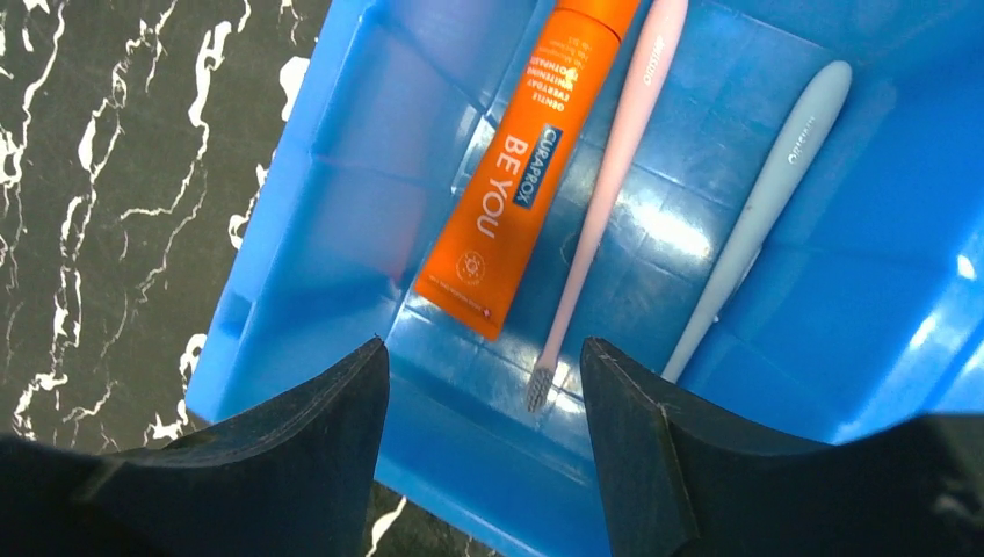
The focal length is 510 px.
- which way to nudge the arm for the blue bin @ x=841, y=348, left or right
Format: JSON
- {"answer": "right"}
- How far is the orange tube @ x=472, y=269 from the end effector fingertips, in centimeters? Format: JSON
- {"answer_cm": 6.7}
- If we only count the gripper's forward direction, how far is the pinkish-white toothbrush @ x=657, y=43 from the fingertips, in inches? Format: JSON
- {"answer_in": 4.3}
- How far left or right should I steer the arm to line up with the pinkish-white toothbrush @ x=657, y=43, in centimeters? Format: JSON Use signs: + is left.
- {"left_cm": -7.2}
